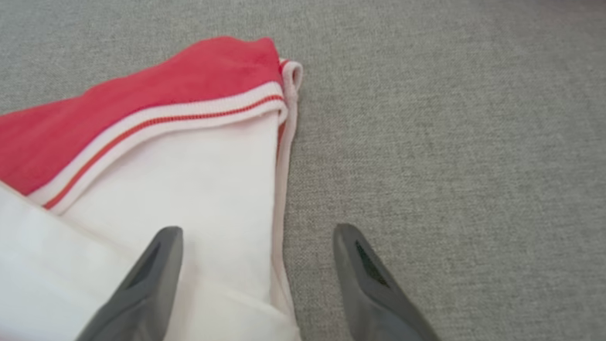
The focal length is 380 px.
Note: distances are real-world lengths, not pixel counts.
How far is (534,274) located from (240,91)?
0.389ft

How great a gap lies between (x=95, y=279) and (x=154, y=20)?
14.8 centimetres

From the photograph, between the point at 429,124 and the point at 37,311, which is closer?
the point at 37,311

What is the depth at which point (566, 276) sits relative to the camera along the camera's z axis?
0.119m

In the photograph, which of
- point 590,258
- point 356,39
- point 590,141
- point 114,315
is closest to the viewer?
point 114,315

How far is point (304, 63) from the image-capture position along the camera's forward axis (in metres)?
0.175

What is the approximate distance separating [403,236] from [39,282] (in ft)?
0.381

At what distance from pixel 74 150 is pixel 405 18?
0.510 feet

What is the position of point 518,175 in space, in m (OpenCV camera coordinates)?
(0.075, 0.002, 0.139)

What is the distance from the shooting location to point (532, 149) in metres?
0.145

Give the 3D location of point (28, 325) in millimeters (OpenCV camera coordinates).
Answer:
(-82, 46, 100)

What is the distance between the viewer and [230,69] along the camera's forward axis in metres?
0.155

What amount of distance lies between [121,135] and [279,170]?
0.203ft

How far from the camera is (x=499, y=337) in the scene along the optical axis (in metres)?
0.109

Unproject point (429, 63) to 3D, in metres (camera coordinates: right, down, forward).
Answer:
(0.052, -0.044, 0.171)

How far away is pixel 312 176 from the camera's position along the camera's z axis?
0.141 meters

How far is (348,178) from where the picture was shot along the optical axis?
0.140 meters

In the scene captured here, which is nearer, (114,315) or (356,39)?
(114,315)

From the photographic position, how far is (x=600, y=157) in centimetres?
14.2

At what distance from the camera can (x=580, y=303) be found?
0.375 ft

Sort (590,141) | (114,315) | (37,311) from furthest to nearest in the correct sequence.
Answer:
1. (590,141)
2. (37,311)
3. (114,315)
